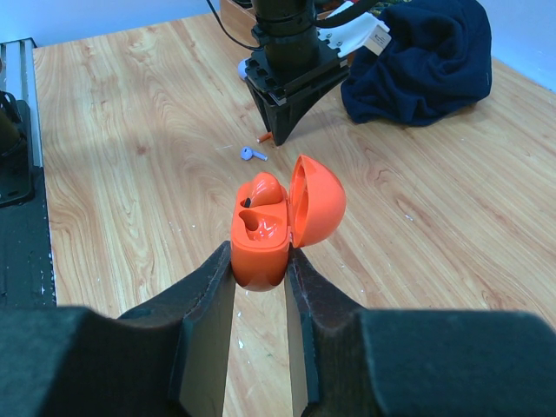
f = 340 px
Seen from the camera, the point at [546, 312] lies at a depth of 0.301 m.
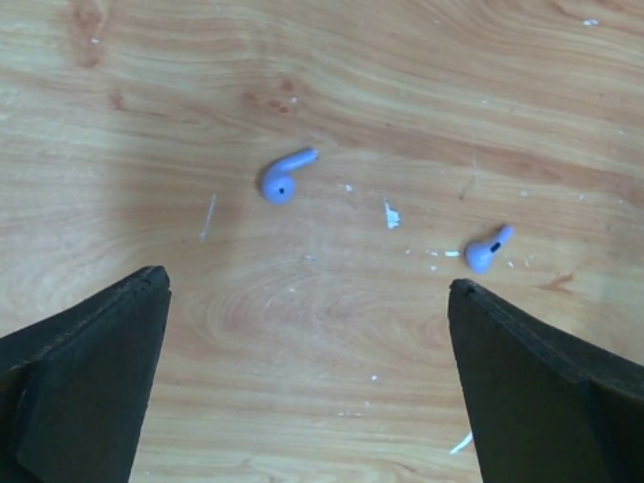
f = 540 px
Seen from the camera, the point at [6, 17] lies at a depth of 0.215 m.
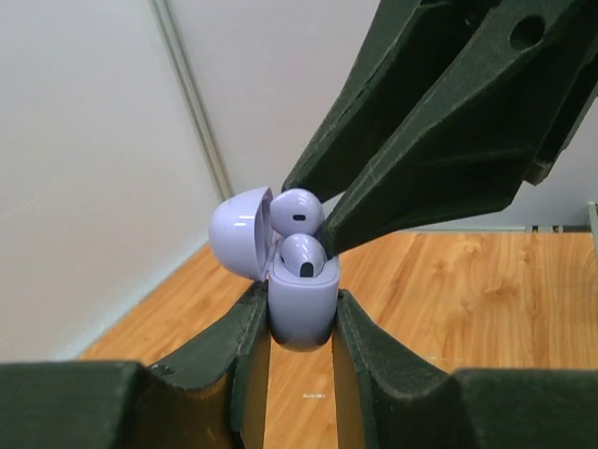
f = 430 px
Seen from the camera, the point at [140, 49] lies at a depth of 0.817 m.
